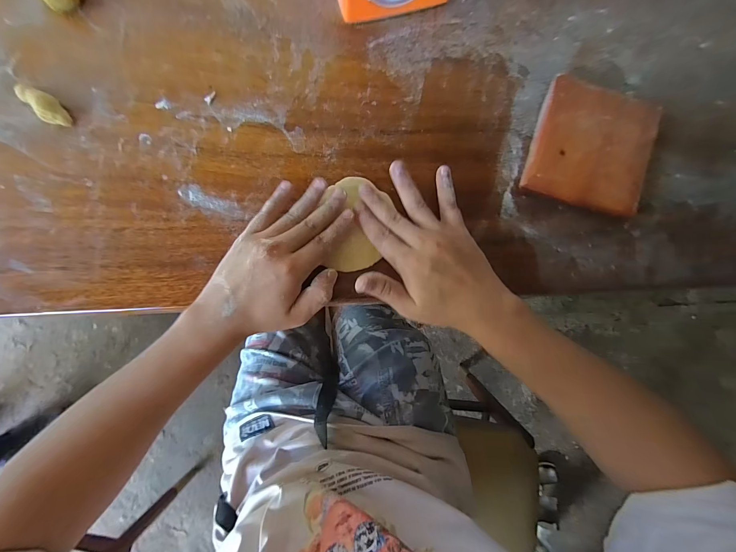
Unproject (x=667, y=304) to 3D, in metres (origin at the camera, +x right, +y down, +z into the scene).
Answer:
(1.077, 0.103, 1.130)

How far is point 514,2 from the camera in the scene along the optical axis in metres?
0.37

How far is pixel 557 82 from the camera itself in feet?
1.11

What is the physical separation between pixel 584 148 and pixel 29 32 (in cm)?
62.8

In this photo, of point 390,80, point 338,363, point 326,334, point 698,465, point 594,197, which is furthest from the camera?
point 326,334

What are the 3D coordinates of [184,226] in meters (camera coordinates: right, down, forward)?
(-0.194, -0.053, 0.332)

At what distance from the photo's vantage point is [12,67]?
350 mm

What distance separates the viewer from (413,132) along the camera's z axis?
350 mm

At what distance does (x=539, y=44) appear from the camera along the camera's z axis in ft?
1.19

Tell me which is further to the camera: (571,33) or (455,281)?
(571,33)

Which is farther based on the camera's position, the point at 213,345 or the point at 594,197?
the point at 594,197

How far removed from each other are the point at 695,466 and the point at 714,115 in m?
0.37

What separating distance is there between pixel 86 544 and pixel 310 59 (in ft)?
3.34

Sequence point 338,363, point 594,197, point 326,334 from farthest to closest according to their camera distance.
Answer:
point 326,334 → point 338,363 → point 594,197

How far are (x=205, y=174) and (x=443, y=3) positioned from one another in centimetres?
33.0

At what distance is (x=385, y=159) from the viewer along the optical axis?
0.34m

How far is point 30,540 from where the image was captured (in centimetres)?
21.7

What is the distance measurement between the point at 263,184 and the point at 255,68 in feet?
0.45

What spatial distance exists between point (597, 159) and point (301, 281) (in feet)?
1.07

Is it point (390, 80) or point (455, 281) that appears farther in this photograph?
point (390, 80)

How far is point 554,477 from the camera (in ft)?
3.30

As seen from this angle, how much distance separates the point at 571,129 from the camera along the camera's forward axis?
0.33m

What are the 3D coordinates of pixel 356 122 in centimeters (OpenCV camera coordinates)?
(-1.2, -17.0, 34.9)
